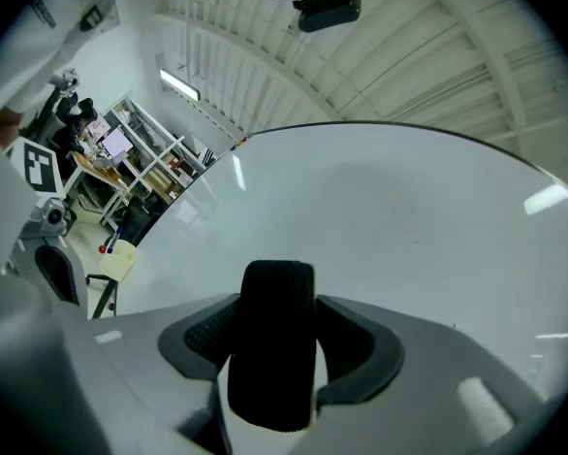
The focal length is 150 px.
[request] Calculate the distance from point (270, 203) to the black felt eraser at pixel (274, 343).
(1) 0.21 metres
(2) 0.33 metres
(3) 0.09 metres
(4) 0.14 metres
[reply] 1
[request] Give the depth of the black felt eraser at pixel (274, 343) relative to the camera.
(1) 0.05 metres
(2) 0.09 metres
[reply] 2
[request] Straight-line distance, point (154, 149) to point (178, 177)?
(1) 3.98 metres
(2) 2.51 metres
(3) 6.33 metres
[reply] 2
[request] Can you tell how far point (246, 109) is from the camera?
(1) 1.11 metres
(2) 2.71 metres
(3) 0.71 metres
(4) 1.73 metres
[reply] 2
